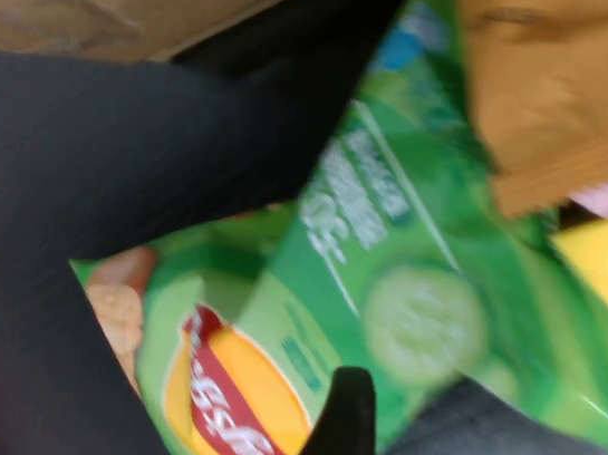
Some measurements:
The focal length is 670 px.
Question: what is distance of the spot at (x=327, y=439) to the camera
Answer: 3.4 in

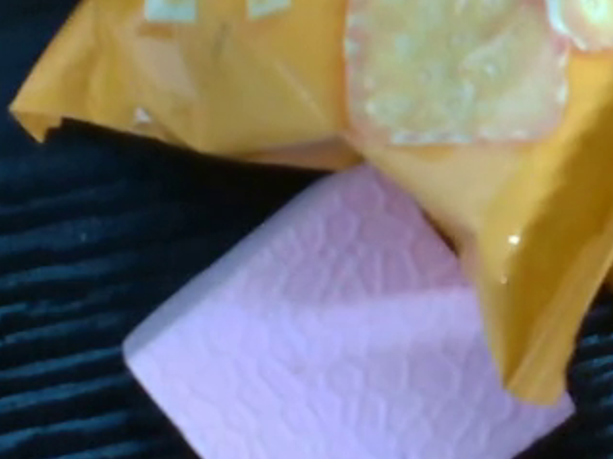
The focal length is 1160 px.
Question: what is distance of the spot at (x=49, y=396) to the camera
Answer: 6.2 in

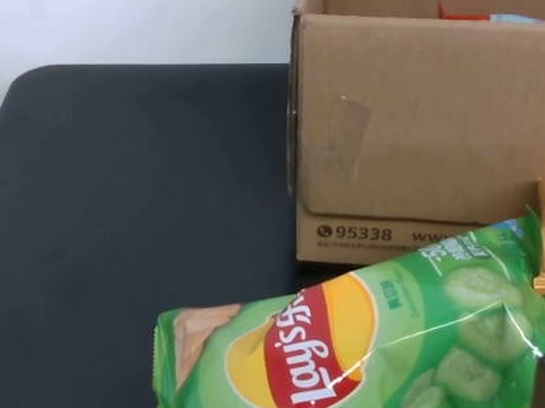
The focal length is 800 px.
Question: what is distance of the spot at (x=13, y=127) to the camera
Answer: 21.2 in

